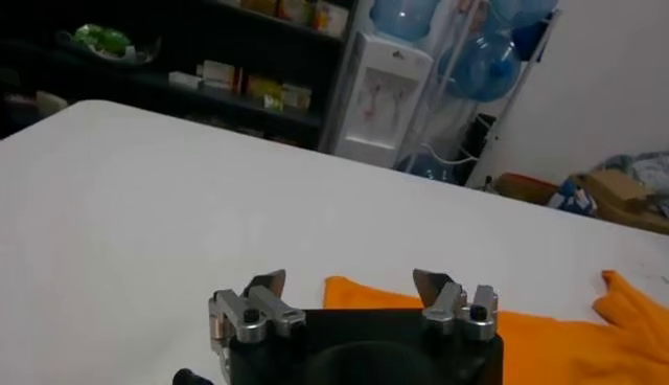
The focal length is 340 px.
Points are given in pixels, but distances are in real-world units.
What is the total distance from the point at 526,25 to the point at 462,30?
0.811ft

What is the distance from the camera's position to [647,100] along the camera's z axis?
6.380ft

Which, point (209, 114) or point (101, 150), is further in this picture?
point (209, 114)

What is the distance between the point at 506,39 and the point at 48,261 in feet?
5.663

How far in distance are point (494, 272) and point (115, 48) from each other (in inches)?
64.94

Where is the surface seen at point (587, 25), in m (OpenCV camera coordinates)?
(1.269, -0.860, 1.721)

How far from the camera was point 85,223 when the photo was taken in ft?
0.953

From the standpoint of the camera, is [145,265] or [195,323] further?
[145,265]

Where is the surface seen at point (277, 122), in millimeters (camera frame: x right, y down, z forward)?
(-318, -384, 1816)

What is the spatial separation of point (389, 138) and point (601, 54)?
1272 millimetres

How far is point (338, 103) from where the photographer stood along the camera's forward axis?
1.631 meters

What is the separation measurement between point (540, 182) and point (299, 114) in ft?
5.132

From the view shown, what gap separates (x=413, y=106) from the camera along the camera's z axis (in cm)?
152.5

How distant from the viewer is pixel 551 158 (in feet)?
6.892

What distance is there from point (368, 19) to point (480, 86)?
1.863 ft

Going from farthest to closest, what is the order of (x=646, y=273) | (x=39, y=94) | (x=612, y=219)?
(x=612, y=219) > (x=39, y=94) > (x=646, y=273)

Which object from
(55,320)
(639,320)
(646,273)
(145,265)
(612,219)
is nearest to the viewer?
(55,320)

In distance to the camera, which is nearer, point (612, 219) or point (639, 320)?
point (639, 320)

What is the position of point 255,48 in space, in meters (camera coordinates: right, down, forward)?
(-0.403, -0.720, 1.678)

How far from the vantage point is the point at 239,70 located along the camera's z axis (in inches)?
64.66

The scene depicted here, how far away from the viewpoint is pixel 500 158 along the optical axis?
2079mm

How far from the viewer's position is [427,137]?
6.551ft

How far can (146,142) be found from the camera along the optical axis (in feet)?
1.382
